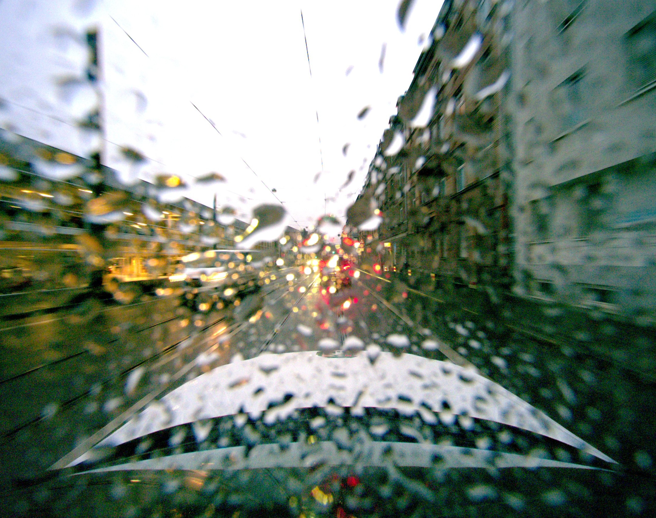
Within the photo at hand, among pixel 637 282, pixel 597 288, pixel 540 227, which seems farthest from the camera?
pixel 540 227

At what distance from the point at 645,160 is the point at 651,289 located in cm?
274

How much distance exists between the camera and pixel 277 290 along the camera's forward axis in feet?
38.7

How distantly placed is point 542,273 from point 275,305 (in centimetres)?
882

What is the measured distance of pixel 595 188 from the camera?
6518 millimetres

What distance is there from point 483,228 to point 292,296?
9.56m

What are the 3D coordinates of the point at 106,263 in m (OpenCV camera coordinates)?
(-9.39, 0.24, 10.19)

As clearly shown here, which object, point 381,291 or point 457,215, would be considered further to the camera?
point 457,215

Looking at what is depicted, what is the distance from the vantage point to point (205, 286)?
29.1 feet

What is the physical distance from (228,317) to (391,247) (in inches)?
864

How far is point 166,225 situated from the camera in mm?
19414

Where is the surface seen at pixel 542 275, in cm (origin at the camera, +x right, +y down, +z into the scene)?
(692, 57, 810)

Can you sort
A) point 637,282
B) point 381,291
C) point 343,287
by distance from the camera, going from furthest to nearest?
1. point 343,287
2. point 381,291
3. point 637,282

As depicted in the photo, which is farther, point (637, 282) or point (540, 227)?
point (540, 227)

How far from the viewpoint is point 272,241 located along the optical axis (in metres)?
54.3

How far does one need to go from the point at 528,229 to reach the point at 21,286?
21.6 metres

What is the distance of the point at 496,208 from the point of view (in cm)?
1039

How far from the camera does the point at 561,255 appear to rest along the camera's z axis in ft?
24.2

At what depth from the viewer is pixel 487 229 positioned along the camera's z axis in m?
11.8

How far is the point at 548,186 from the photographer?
279 inches

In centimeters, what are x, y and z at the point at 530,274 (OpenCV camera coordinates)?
(689, 60, 856)

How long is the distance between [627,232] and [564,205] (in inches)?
71.0

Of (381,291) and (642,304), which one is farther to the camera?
(381,291)
